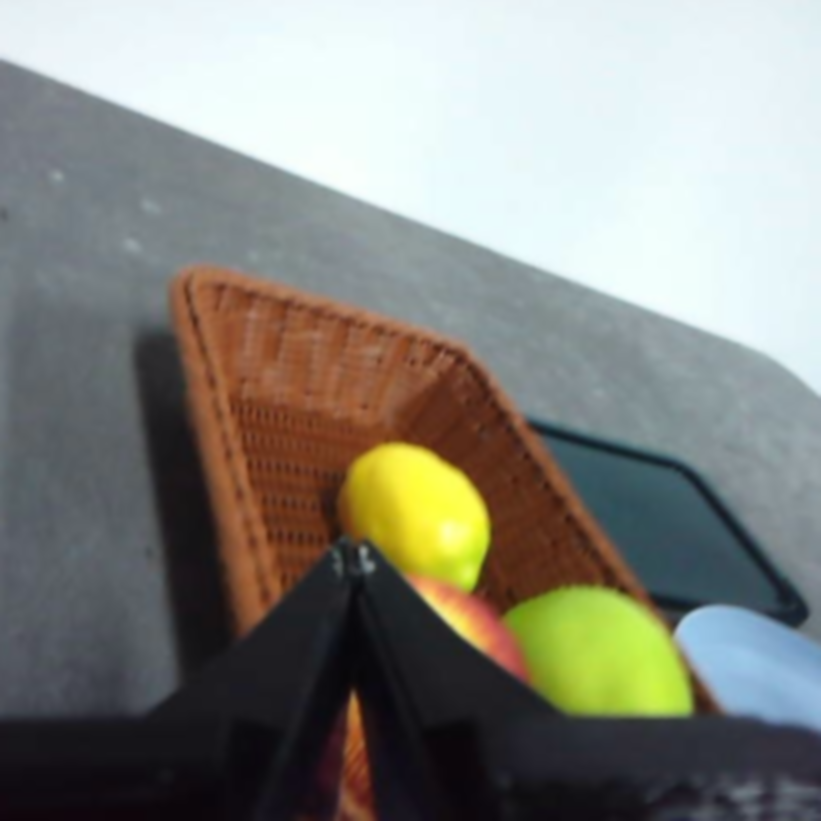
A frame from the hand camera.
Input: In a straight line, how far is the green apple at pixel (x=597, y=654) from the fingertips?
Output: 6.7 in
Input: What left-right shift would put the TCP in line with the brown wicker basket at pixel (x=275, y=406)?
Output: left: 1.7 in
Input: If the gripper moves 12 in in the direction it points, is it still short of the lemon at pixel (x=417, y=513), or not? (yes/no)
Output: no
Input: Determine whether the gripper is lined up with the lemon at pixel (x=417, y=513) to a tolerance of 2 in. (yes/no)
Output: no
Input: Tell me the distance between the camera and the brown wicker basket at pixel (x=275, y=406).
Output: 16.8 in
